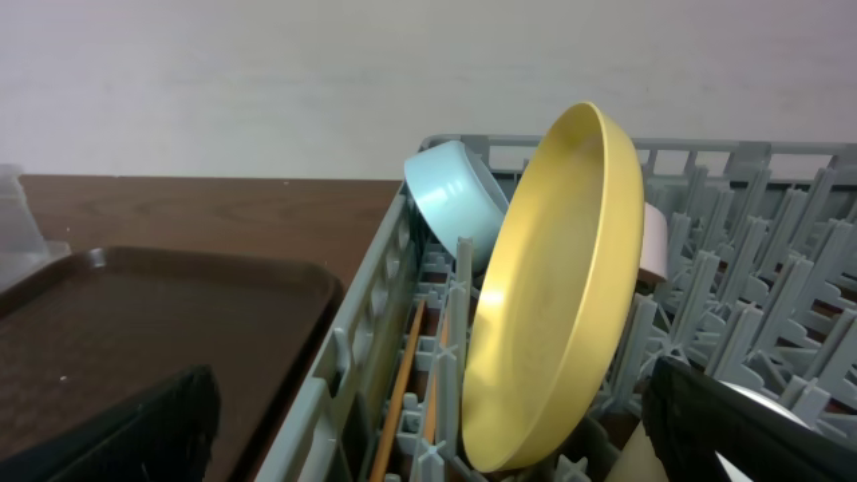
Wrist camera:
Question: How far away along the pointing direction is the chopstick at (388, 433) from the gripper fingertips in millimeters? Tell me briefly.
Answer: It's 113 millimeters.

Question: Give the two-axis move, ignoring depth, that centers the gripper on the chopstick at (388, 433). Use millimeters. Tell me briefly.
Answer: Translate 22 millimeters to the left and 139 millimeters down.

